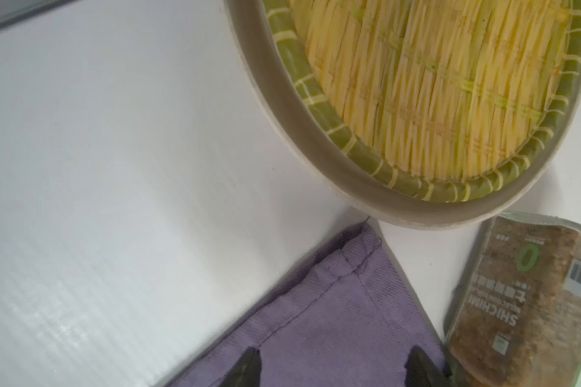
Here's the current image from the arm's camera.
With pixel x increasing to the right, is the image centre's x minus the spice jar's x-coordinate positive or negative? Return JSON.

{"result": "negative"}

Suppose the spice jar gets bumped leftward in the photo. Does that move it toward the centre? Return JSON.

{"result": "yes"}

Facing the same way as the lens, would the basket at (437, 85) be off to your right or left? Return JSON.

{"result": "right"}

Suppose the picture is rotated 270 degrees clockwise. Is the basket at (437, 85) then in the top or bottom half? Return JSON.

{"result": "top"}

